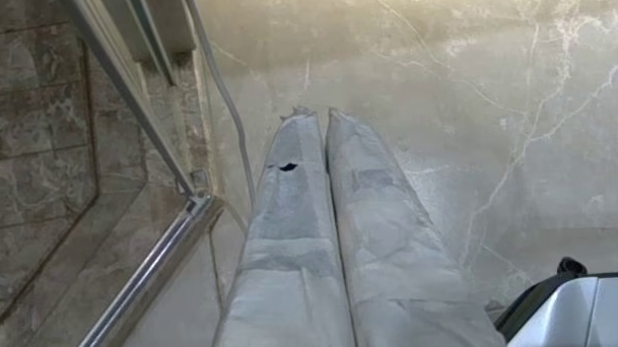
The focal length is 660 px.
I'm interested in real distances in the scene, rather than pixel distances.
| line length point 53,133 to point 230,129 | 213 mm. |
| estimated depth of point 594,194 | 797 mm. |
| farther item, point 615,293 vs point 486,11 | Point 486,11. |
